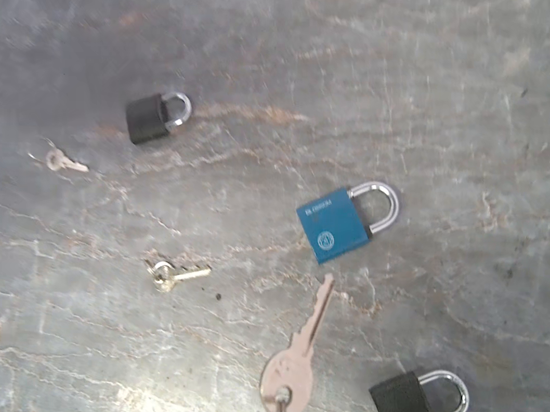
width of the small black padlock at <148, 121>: 3.3 cm.
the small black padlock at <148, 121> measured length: 5.1 cm.
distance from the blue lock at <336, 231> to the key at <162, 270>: 12.5 cm.
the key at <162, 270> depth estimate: 25.0 cm.
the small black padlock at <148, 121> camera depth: 26.6 cm.
